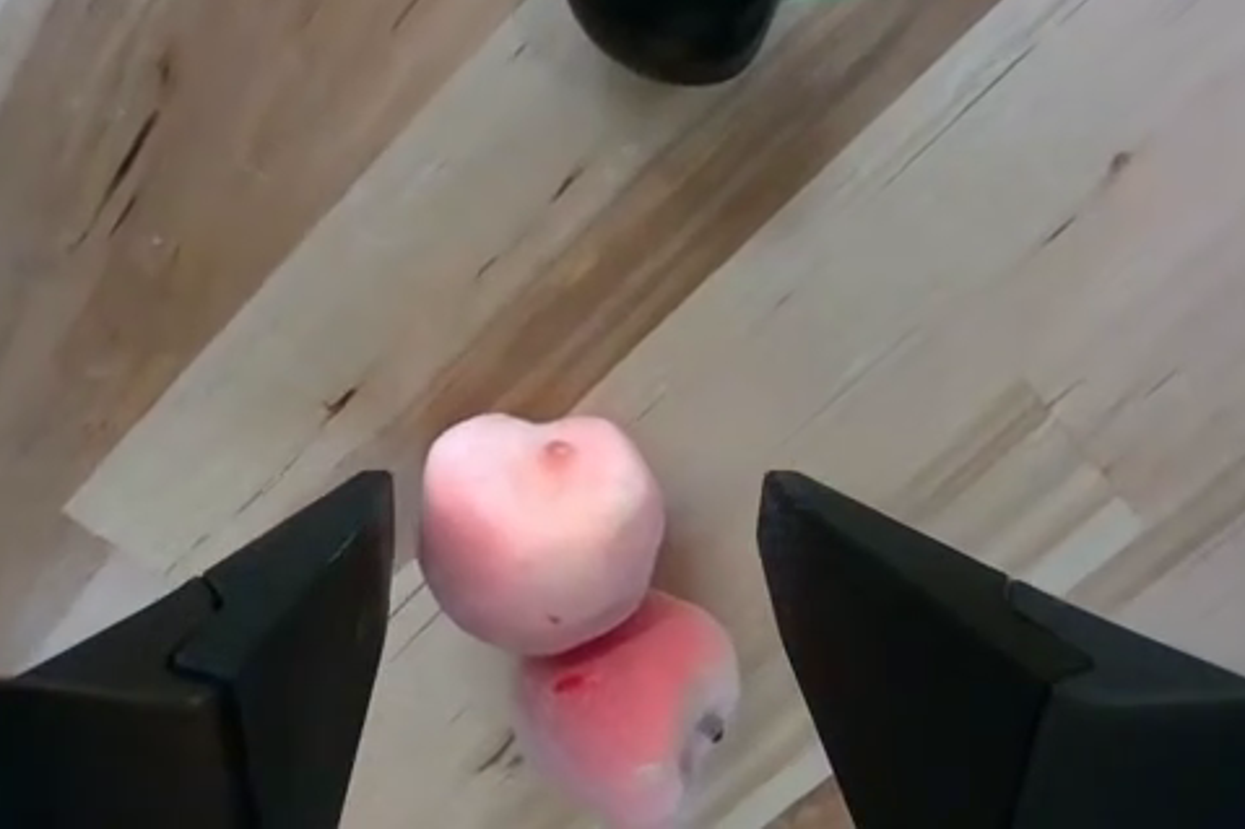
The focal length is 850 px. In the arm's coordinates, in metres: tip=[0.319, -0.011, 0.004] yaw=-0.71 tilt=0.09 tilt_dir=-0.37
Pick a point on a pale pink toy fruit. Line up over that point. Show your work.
Pale pink toy fruit: at (544, 500)
Going straight down, the gripper lands at: (595, 514)
Gap right in the picture ≈ -0.007 m
Gap up in the picture ≈ 0.006 m
Picture right, in the arm's axes = (cos(yaw), sin(yaw)) = (cos(-0.71), sin(-0.71)) = (0.758, -0.652)
Picture up, in the arm's axes = (-sin(yaw), cos(yaw)) = (0.652, 0.758)
Move = gap right · picture right + gap up · picture up = -0.007 · (0.758, -0.652) + 0.006 · (0.652, 0.758) = (-0.001, 0.009) m
Goal = tip + move = (0.319, -0.011) + (-0.001, 0.009) = (0.318, -0.002) m
Distance to move = √((-0.001)² + 0.009²) = 0.009 m
Lined up before the move (within 0.02 m)? 0.009 < 0.02, so yes
